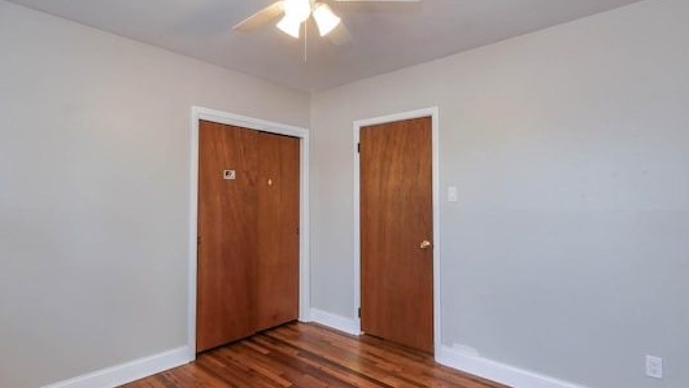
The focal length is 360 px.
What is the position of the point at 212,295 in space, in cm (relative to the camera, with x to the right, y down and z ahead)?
(-115, 88, 304)

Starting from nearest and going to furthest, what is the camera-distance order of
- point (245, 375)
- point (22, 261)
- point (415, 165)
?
point (22, 261) → point (245, 375) → point (415, 165)

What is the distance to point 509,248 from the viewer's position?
2.64 m

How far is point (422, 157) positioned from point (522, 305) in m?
1.34

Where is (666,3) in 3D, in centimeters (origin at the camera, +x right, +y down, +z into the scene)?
(182, -108, 212)

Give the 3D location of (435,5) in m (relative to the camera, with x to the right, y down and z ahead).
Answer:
(0.53, -1.12, 2.16)

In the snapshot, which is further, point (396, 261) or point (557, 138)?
point (396, 261)

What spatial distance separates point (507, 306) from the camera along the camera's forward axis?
104 inches

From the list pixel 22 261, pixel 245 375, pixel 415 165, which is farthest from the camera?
pixel 415 165

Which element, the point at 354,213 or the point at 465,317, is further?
the point at 354,213

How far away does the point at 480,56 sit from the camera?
278cm

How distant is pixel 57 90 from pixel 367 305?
2.94m

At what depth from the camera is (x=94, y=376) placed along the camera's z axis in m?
2.33

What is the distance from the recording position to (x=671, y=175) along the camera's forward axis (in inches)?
82.7

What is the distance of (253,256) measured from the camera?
3.39 m

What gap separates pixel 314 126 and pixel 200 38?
1601 millimetres

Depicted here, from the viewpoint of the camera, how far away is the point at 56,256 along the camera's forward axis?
2207mm

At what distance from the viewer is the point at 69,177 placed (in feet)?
7.42

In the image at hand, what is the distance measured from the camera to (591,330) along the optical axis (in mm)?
2315

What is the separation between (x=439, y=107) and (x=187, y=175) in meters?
2.15

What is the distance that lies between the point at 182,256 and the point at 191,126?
41.8 inches

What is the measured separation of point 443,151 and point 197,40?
2.07 meters

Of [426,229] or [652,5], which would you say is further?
[426,229]
